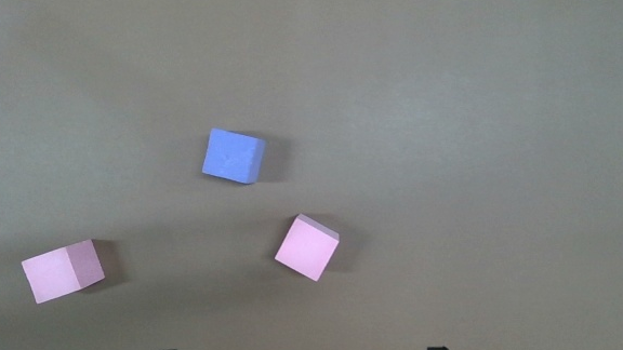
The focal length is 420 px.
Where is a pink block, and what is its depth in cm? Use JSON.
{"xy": [64, 270], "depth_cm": 53.3}
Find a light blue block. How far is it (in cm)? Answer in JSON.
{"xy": [235, 153], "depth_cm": 52.0}
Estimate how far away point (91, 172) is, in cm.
58.7
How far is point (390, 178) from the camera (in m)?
0.582
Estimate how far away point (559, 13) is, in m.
0.557
